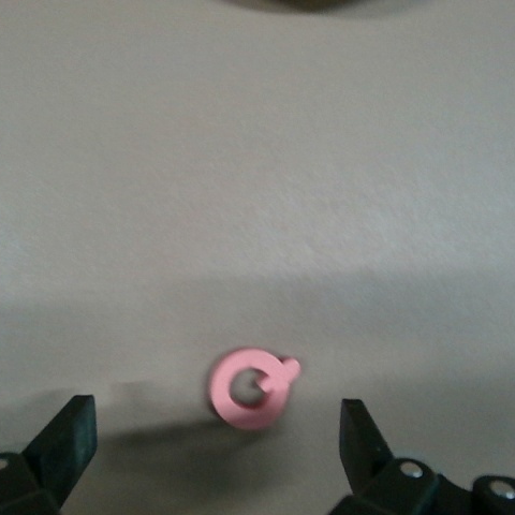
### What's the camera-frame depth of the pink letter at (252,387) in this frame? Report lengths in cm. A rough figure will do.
The depth is 18 cm.

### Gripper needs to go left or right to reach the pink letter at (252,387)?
Confirmed: right.

